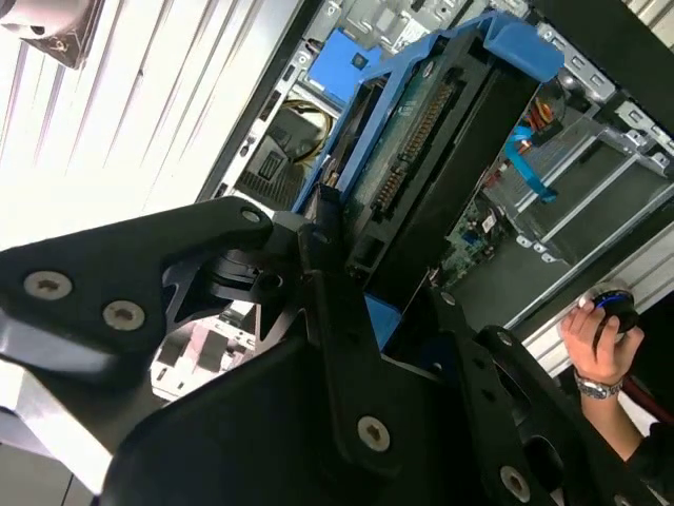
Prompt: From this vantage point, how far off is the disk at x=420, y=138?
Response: around 11.3 centimeters

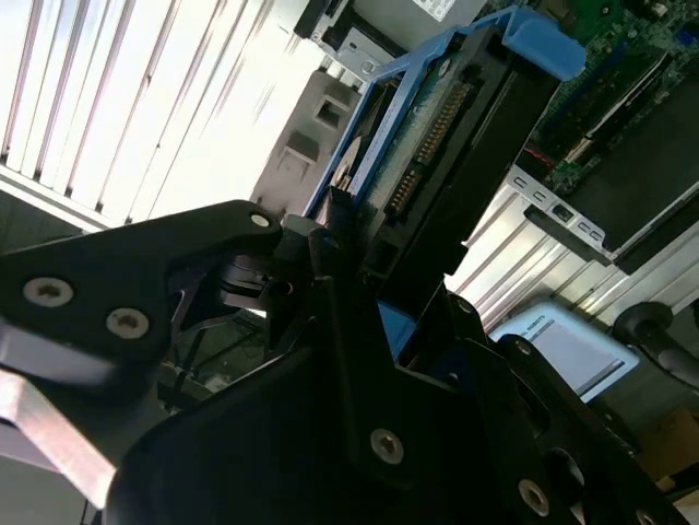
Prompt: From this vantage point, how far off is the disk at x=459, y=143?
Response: around 10.9 centimeters

